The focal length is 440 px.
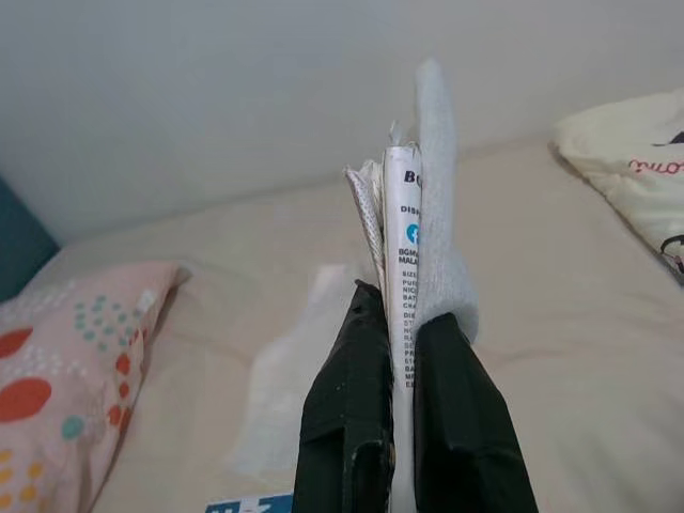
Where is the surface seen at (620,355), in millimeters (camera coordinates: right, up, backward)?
(312, -112, -500)

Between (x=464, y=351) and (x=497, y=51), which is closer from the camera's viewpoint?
(x=464, y=351)

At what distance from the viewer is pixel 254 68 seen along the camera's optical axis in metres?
0.859

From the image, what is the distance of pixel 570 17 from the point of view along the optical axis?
32.18 inches

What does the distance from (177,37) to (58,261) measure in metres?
0.585

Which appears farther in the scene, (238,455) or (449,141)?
(238,455)

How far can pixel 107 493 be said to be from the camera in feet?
1.735

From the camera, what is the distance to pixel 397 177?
10.7cm

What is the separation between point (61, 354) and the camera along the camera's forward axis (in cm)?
56.3

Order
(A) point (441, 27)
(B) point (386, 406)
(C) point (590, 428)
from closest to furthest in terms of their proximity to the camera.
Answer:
(B) point (386, 406)
(C) point (590, 428)
(A) point (441, 27)

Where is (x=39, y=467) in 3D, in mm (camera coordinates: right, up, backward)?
(-327, -223, -465)

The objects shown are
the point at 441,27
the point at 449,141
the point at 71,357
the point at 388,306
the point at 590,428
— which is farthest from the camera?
the point at 441,27

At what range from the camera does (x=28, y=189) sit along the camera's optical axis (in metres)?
1.006

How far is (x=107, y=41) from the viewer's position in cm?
83.2

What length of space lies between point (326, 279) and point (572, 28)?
66.4 cm

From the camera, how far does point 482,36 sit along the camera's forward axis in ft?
2.732

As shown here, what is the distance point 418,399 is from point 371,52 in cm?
88.4

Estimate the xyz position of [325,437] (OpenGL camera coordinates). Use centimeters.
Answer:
(-0.3, -2.6, -6.4)

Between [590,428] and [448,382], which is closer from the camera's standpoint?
[448,382]

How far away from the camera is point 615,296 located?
1.848 ft

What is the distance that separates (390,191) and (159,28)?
90.4cm

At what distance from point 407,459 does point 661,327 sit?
571mm

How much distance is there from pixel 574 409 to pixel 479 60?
2.203ft
